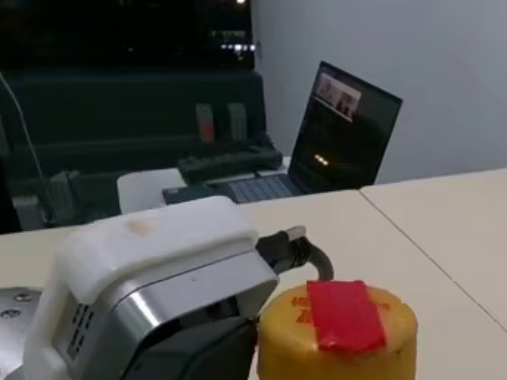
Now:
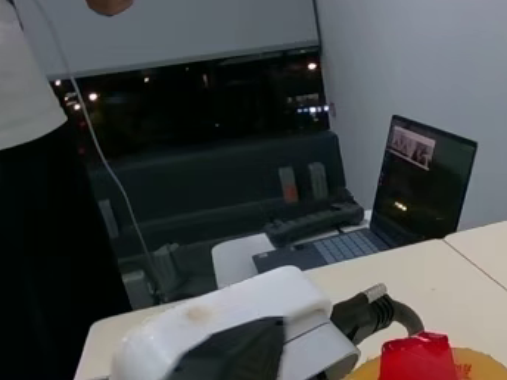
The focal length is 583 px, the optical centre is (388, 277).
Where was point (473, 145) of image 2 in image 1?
[398, 101]
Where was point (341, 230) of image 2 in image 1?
[257, 173]
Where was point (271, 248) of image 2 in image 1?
[183, 184]
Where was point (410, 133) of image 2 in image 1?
[337, 82]
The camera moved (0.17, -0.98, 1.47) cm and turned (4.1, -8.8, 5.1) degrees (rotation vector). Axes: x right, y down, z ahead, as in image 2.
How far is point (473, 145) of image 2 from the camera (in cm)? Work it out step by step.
In image 1: (398, 101)
Lens distortion: small
With the camera's turn undone = (398, 101) rotated by (-4.1, 8.8, -5.1) degrees = (474, 140)
Parallax in y = 140 - 145 = -5 px, too small to triangulate
Estimated depth ≈ 79.6 cm
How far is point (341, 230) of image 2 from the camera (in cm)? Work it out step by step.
In image 1: (257, 173)
Lens distortion: small
With the camera's turn undone = (257, 173) rotated by (-4.1, 8.8, -5.1) degrees = (343, 225)
Parallax in y = 225 - 230 = -5 px, too small to triangulate
Estimated depth ≈ 101.9 cm
